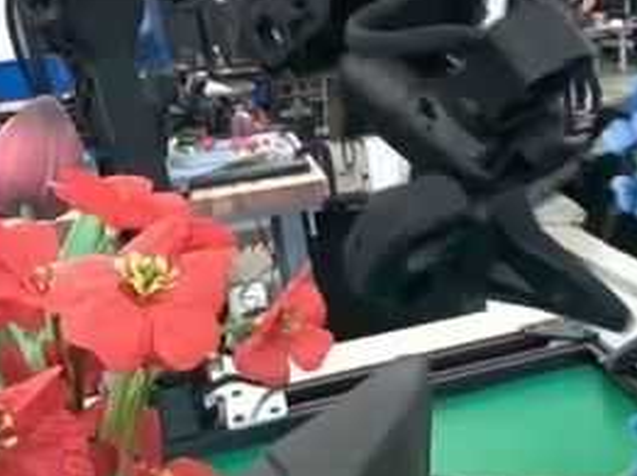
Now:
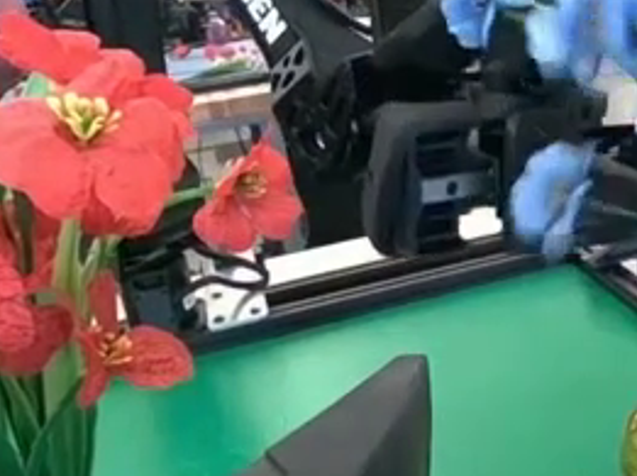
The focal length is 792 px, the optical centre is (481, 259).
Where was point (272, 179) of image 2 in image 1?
[307, 314]
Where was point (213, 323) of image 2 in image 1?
[233, 422]
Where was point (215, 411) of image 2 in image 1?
out of view
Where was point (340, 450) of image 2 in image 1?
on the gripper
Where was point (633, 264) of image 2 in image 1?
out of view
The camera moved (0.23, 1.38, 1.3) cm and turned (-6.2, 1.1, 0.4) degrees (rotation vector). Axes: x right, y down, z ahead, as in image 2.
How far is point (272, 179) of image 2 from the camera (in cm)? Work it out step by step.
In image 1: (307, 314)
Lens distortion: small
With the camera's turn undone = (307, 314) rotated by (6.2, -1.1, -0.4) degrees = (291, 230)
Shift in y = 230 - 179 = 51 px
Pixels from centre = 230 - 259 = -29 px
Depth = (focal length * move down - pixels from centre * move ahead) / shift = (792 * 1.38 - (-29) * 1.3) / 51 = (1092.96 - (-37.7)) / 51 = 1130.66 / 51 = 22.2 cm
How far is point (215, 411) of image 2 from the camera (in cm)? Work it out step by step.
In image 1: out of view, so can't triangulate
Depth by eye: about 58.4 cm
